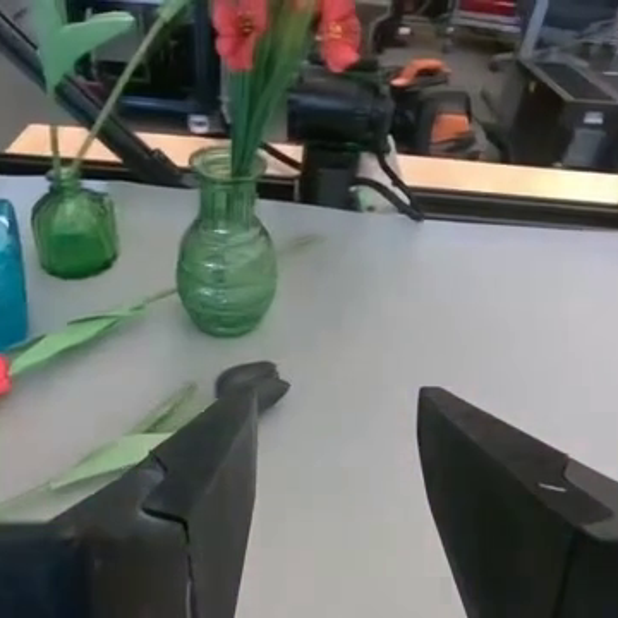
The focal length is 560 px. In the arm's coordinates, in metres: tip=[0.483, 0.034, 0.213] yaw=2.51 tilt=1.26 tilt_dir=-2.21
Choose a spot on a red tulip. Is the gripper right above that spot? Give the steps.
Red tulip: at (342, 31)
Where the gripper would land: below the image
Error right in the image ≈ 0.013 m
Error up in the image ≈ 0.211 m
Image right, in the arm's axes = (cos(yaw), sin(yaw)) = (cos(2.51), sin(2.51)) = (-0.807, 0.590)
Image up, in the arm's axes = (-sin(yaw), cos(yaw)) = (-0.590, -0.807)
Move = error right × image right + error up × image up = 0.013 × (-0.807, 0.590) + 0.211 × (-0.590, -0.807) = (-0.135, -0.163) m
New position = tip + move = (0.483, 0.034) + (-0.135, -0.163) = (0.348, -0.129) m
Length of the move = √((-0.135)² + (-0.163)²) = 0.212 m
Lined up (within 0.02 m)? 0.212 ≥ 0.02, so no
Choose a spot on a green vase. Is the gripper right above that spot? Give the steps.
Green vase: at (227, 275)
Where the gripper would land: below the image
Error right in the image ≈ -0.050 m
Error up in the image ≈ 0.242 m
Image right, in the arm's axes = (cos(yaw), sin(yaw)) = (cos(2.51), sin(2.51)) = (-0.807, 0.590)
Image up, in the arm's axes = (-sin(yaw), cos(yaw)) = (-0.590, -0.807)
Move = error right × image right + error up × image up = -0.050 × (-0.807, 0.590) + 0.242 × (-0.590, -0.807) = (-0.102, -0.225) m
New position = tip + move = (0.483, 0.034) + (-0.102, -0.225) = (0.381, -0.191) m
Length of the move = √((-0.102)² + (-0.225)²) = 0.247 m
Lined up (within 0.02 m)? 0.247 ≥ 0.02, so no
